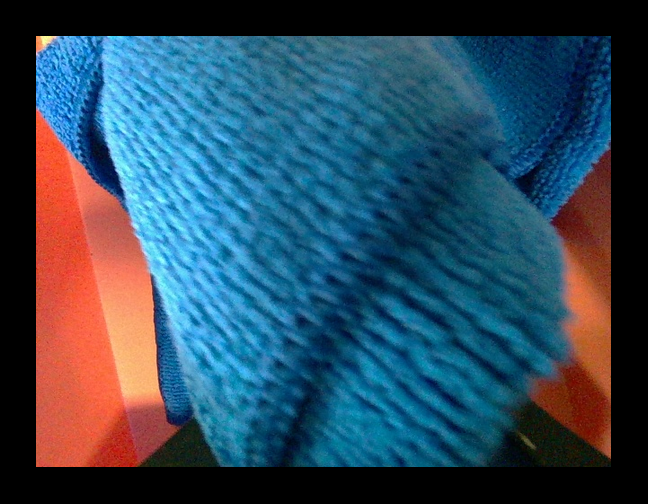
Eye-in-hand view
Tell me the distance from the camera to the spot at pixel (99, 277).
19.1 cm

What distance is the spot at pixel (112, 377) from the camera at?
19.4 cm

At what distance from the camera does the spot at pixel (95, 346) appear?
18.8 cm

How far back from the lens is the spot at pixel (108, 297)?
19.1 cm

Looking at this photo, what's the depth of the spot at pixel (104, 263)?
19.0 cm

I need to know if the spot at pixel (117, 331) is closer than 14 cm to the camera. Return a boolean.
False

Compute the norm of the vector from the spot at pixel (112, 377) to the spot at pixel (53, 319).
4.5 cm

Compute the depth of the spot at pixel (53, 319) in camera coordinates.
17.3 cm

